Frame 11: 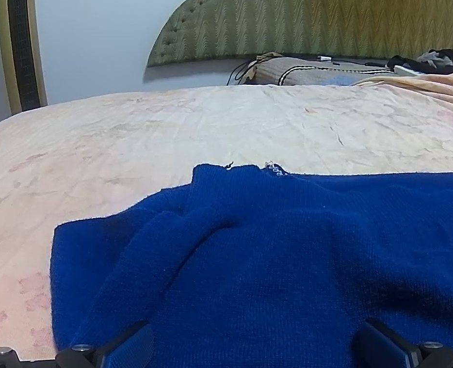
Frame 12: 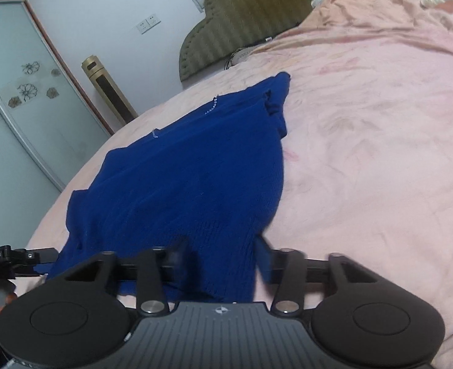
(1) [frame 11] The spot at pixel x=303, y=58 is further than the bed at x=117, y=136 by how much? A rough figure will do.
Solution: 986 millimetres.
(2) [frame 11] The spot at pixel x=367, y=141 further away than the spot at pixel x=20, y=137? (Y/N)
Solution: N
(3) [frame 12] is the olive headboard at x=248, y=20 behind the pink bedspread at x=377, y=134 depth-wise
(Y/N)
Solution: Y
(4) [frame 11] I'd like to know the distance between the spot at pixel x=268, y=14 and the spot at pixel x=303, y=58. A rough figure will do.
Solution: Looks like 235 millimetres.
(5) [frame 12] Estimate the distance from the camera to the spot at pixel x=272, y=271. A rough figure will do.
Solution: Somewhere near 91 millimetres.
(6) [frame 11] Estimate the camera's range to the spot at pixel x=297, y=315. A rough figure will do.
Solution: About 124 millimetres.
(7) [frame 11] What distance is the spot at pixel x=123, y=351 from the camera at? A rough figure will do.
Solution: 97 millimetres or so.
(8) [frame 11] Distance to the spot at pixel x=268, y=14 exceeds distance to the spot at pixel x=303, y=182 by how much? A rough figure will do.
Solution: It's 1069 millimetres deeper.
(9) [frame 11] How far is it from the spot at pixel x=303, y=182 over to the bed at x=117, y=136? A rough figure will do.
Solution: 257 millimetres or so.
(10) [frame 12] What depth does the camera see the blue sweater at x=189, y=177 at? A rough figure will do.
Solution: It's roughly 241 millimetres from the lens.
